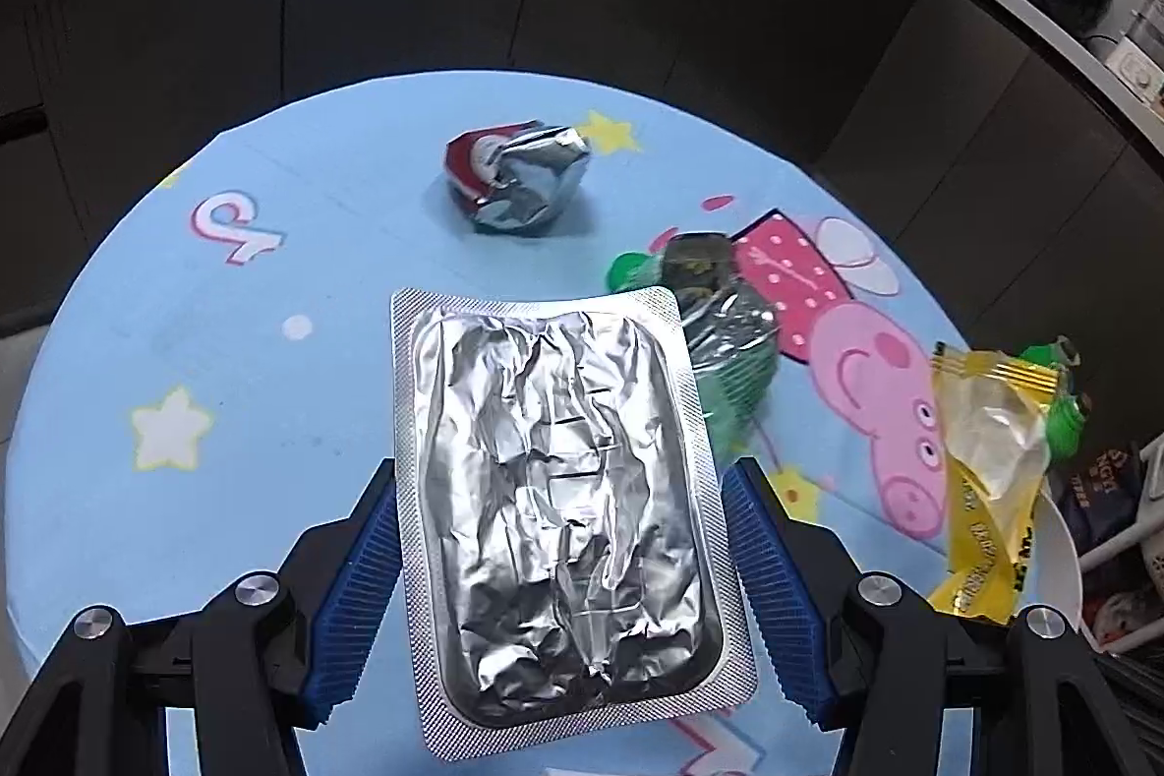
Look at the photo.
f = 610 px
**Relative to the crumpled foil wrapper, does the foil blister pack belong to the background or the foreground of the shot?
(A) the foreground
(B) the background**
A

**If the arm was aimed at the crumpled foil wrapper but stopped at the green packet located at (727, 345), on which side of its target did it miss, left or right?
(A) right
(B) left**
A

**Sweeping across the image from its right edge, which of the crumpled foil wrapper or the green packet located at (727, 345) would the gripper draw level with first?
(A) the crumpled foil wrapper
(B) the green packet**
B

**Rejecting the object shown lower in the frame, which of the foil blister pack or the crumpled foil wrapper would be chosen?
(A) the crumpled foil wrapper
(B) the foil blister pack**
A

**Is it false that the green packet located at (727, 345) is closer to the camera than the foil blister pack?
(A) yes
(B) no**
A

